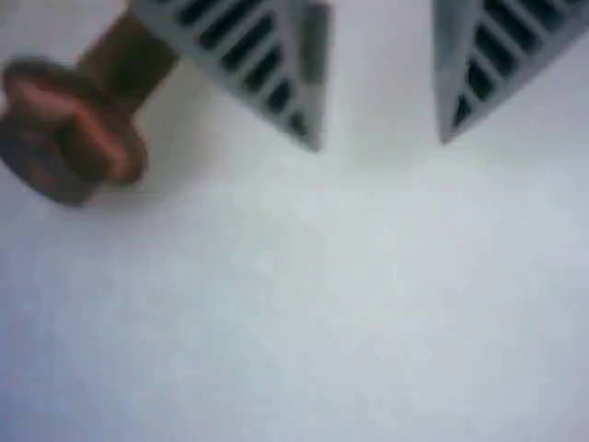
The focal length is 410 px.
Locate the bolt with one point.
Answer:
(75, 129)

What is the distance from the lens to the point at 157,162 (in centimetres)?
14.3

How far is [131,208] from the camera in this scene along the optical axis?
150 millimetres
